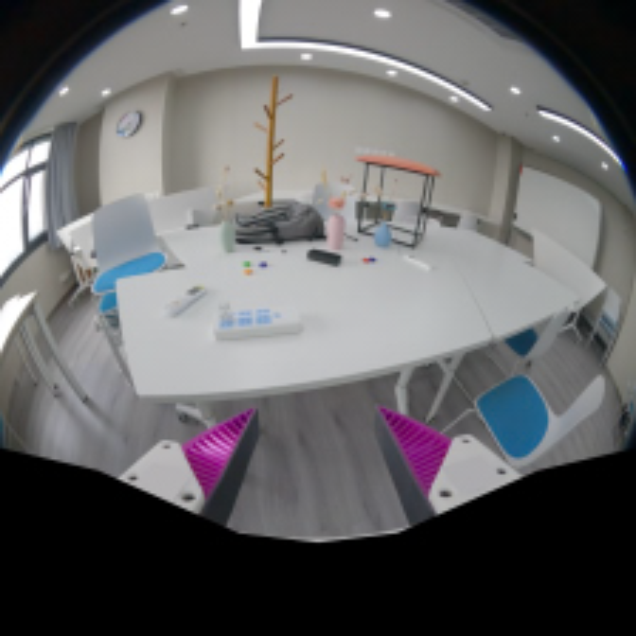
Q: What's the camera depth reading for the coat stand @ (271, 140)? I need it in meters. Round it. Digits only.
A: 1.31
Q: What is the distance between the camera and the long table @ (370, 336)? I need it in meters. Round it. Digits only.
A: 0.61
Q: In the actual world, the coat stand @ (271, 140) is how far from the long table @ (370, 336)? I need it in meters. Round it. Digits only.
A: 1.47
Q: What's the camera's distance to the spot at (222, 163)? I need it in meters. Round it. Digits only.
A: 2.44
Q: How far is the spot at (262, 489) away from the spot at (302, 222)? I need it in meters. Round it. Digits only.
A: 1.29
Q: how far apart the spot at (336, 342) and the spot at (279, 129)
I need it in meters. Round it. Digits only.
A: 2.99
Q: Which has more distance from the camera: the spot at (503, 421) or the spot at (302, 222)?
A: spot at (302, 222)
